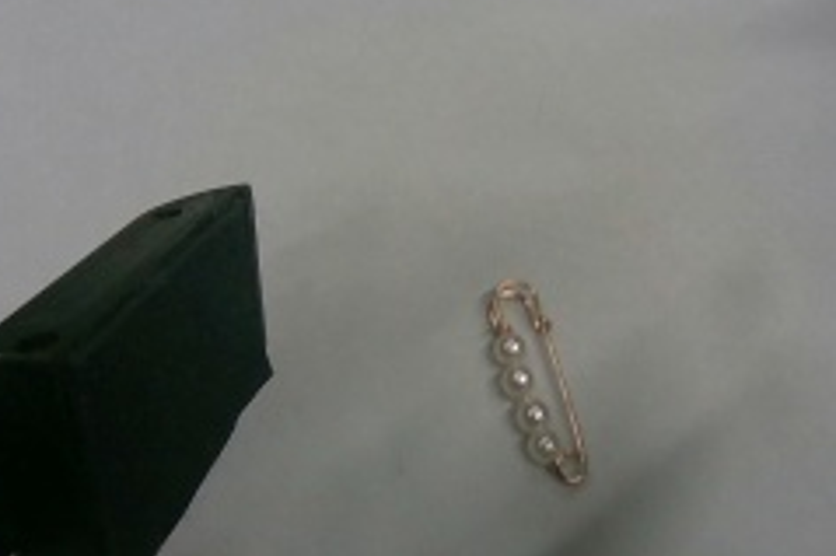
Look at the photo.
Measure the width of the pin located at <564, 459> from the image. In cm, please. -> 1.1 cm.
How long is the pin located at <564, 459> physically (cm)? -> 3.8 cm.
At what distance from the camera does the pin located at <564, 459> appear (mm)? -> 131 mm.
